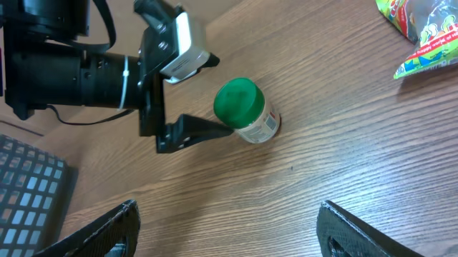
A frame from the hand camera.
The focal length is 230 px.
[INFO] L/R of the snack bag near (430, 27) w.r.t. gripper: Right
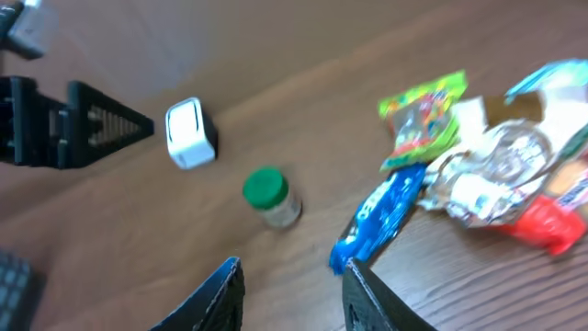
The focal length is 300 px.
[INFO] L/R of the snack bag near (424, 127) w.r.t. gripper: Right
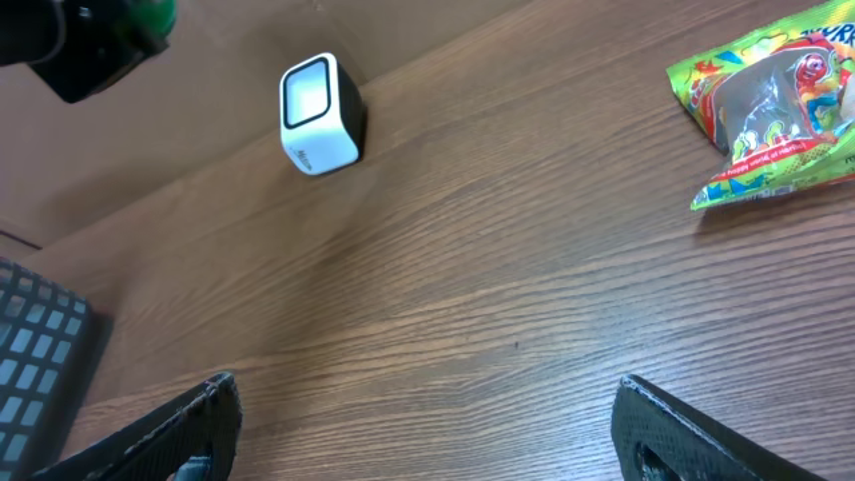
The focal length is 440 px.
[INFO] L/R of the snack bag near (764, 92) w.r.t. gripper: Right
